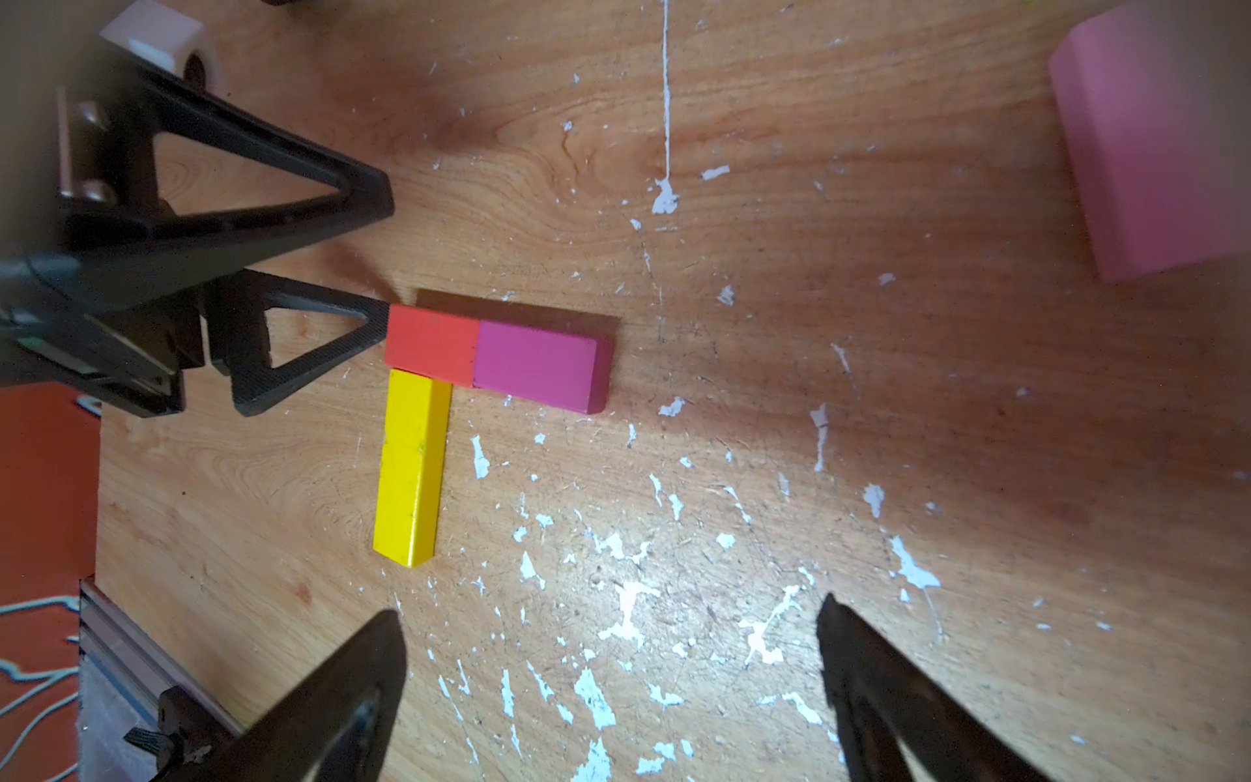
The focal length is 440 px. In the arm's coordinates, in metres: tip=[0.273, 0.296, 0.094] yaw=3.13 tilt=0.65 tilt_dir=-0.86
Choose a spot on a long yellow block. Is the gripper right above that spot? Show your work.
Long yellow block: at (419, 397)
Spot straight below the gripper: (712, 528)
Offset right in the picture ≈ -0.144 m
Offset up in the picture ≈ 0.045 m
Picture right, in the arm's axes = (cos(yaw), sin(yaw)) = (cos(3.13), sin(3.13)) = (-1.000, 0.012)
Picture up, in the arm's axes = (-sin(yaw), cos(yaw)) = (-0.012, -1.000)
Move = offset right · picture right + offset up · picture up = -0.144 · (-1.000, 0.012) + 0.045 · (-0.012, -1.000) = (0.143, -0.047) m
Goal = tip + move = (0.273, 0.296) + (0.143, -0.047) = (0.416, 0.249) m
Distance to move = √(0.143² + (-0.047)²) = 0.151 m
Lined up (within 0.02 m)? 0.151 ≥ 0.02, so no
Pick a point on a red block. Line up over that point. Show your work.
Red block: at (432, 340)
Spot straight below the gripper: (712, 528)
Offset right in the picture ≈ -0.132 m
Offset up in the picture ≈ 0.070 m
Picture right, in the arm's axes = (cos(yaw), sin(yaw)) = (cos(3.13), sin(3.13)) = (-1.000, 0.012)
Picture up, in the arm's axes = (-sin(yaw), cos(yaw)) = (-0.012, -1.000)
Move = offset right · picture right + offset up · picture up = -0.132 · (-1.000, 0.012) + 0.070 · (-0.012, -1.000) = (0.131, -0.072) m
Goal = tip + move = (0.273, 0.296) + (0.131, -0.072) = (0.404, 0.224) m
Distance to move = √(0.131² + (-0.072)²) = 0.149 m
Already lined up (within 0.02 m)? 0.149 ≥ 0.02, so no
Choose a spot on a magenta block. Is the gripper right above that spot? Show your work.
Magenta block: at (549, 367)
Spot straight below the gripper: (712, 528)
Offset right in the picture ≈ -0.064 m
Offset up in the picture ≈ 0.057 m
Picture right, in the arm's axes = (cos(yaw), sin(yaw)) = (cos(3.13), sin(3.13)) = (-1.000, 0.012)
Picture up, in the arm's axes = (-sin(yaw), cos(yaw)) = (-0.012, -1.000)
Move = offset right · picture right + offset up · picture up = -0.064 · (-1.000, 0.012) + 0.057 · (-0.012, -1.000) = (0.063, -0.058) m
Goal = tip + move = (0.273, 0.296) + (0.063, -0.058) = (0.336, 0.238) m
Distance to move = √(0.063² + (-0.058)²) = 0.086 m
Lined up (within 0.02 m)? 0.086 ≥ 0.02, so no
